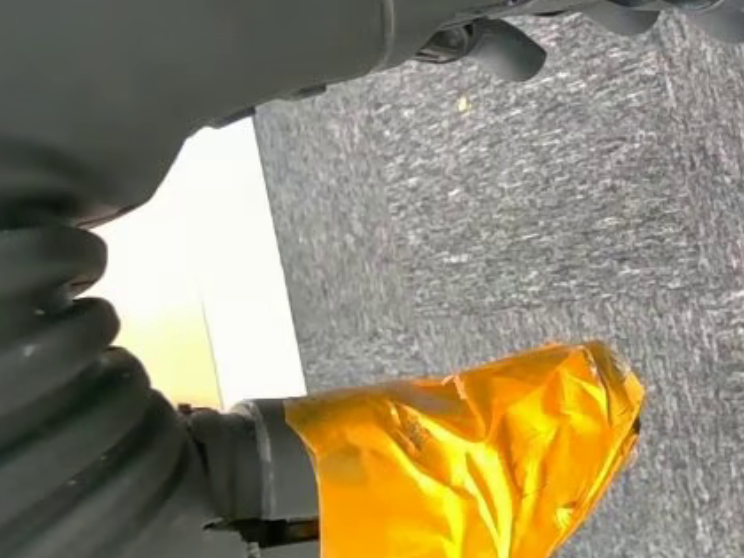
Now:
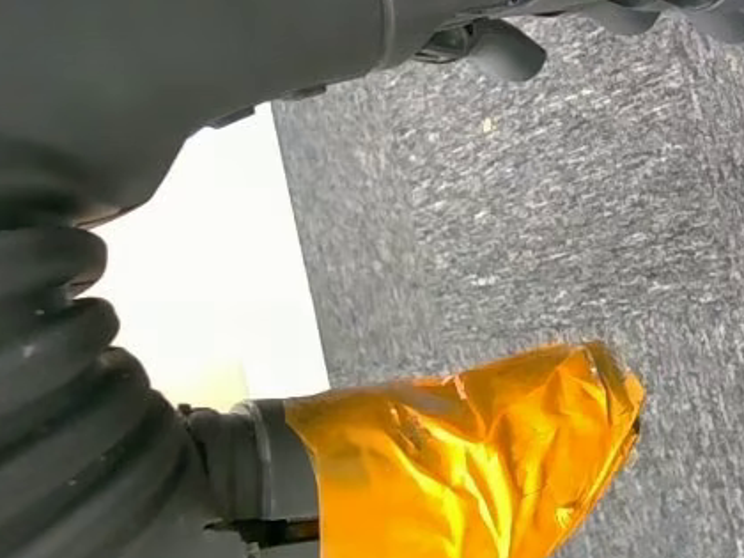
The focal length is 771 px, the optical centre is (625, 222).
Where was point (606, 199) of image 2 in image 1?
[579, 182]
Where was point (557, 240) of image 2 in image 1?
[529, 220]
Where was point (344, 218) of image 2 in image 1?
[316, 190]
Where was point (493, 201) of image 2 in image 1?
[467, 179]
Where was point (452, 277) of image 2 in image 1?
[424, 253]
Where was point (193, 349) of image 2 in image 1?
[162, 318]
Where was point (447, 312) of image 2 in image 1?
[418, 288]
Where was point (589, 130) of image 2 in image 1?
[563, 113]
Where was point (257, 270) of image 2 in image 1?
[227, 239]
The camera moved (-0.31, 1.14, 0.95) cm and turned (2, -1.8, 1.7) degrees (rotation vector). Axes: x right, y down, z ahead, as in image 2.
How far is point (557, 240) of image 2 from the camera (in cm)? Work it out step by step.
In image 1: (529, 220)
Lens distortion: small
Corrected for the turn = (529, 220) rotated by (-2, 1.8, -1.7) degrees = (554, 249)
Disparity in y = 249 − 240 = 9 px, too small to triangulate
Depth by eye ≈ 84.7 cm
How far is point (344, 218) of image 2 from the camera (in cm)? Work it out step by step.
In image 1: (316, 190)
Lens distortion: small
Corrected for the turn = (316, 190) rotated by (-2, 1.8, -1.7) degrees = (344, 226)
Disparity in y = 226 − 218 = 8 px, too small to triangulate
Depth by eye ≈ 111.5 cm
